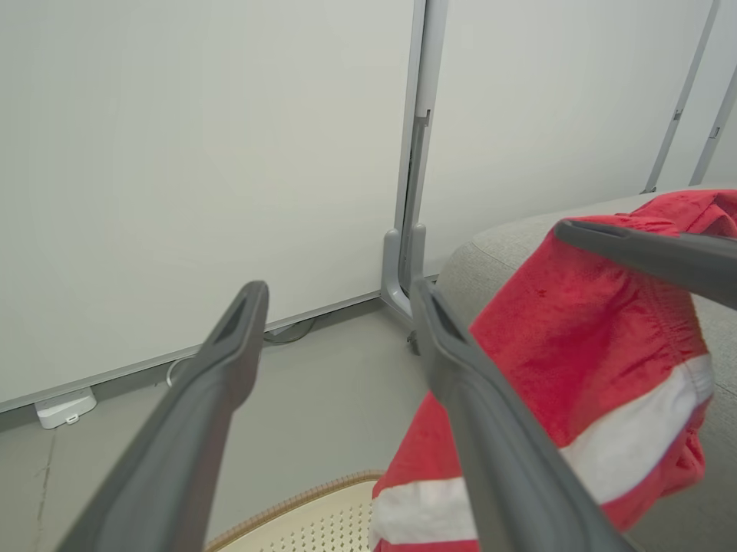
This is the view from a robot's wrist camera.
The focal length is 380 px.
Operator: How far from the camera would you say the spot at x=61, y=168 is? Give it in centimeters.
Robot: 49 centimeters
Operator: More than 200 centimeters between the camera and the spot at x=355, y=205? Write 1 for yes and 0 for no.
Robot: 0
Operator: If you measured straight from the spot at x=244, y=249 to the spot at x=539, y=184 with a ruler, what would you get? Give it in centimeters.
Robot: 84 centimeters
Operator: Say the depth of the spot at x=244, y=249. Give it in centimeters.
Robot: 70 centimeters
